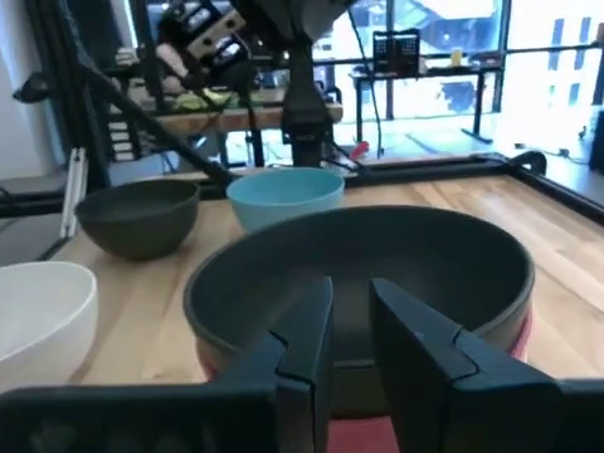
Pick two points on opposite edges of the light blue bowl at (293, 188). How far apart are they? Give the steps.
Actual span ≈ 14.7 cm
Edge pixels: (233, 207), (341, 178)
Span in the image = √((341 − 233)² + (207 − 178)²) = 112 px
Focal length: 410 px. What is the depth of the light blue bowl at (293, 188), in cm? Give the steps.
Depth = focal length × actual span / span in the image = 410 × 14.7 / 112 = 53.8 cm
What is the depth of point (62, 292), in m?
0.349
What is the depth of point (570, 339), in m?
0.339
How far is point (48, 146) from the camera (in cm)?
371.9
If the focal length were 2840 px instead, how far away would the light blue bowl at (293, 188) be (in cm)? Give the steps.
Depth = focal length × actual span / span in the image = 2840 × 14.7 / 112 = 372.8 cm
